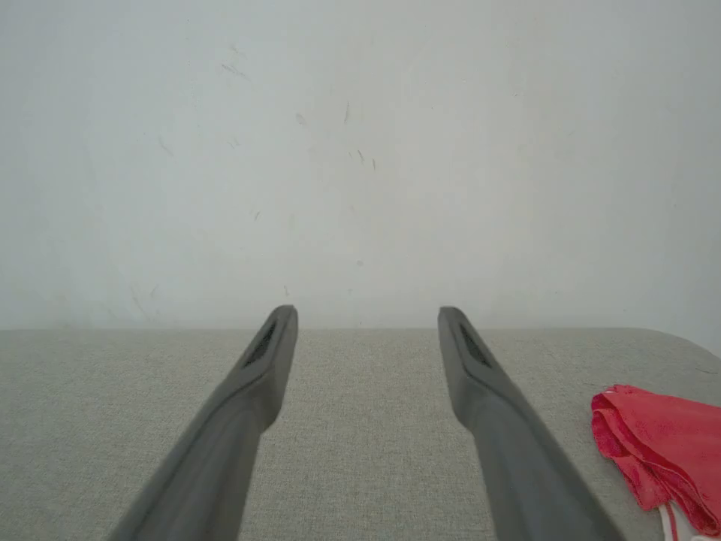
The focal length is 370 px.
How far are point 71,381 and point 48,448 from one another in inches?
4.17

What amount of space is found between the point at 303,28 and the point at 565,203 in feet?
1.397

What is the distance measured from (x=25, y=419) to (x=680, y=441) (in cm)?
54.7

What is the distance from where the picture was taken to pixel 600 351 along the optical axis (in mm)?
416

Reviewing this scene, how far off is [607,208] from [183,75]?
61.7cm

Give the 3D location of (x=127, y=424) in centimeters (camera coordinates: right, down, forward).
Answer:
(-20.1, 13.3, 32.1)

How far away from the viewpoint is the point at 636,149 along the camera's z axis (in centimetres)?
48.8

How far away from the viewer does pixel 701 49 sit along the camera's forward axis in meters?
0.435

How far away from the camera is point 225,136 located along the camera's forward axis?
52.1 cm

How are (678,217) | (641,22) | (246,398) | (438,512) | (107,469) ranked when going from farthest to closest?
(678,217), (641,22), (107,469), (438,512), (246,398)

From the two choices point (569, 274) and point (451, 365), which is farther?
point (569, 274)

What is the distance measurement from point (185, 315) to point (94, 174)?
0.259 m

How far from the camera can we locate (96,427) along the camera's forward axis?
32.1cm

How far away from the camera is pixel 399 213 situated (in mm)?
548

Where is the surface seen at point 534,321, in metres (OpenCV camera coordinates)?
(0.286, 0.085, 0.605)

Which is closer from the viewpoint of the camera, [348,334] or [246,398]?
[246,398]

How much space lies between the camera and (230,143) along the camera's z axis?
0.524 meters

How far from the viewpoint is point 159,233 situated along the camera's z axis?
1.933 feet

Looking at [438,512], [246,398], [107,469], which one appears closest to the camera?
[246,398]

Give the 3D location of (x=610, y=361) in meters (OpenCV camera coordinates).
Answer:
(0.271, 0.100, 0.394)

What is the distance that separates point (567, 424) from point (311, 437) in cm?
21.3

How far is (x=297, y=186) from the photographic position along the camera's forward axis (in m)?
0.542

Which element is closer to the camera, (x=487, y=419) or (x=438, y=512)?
(x=487, y=419)
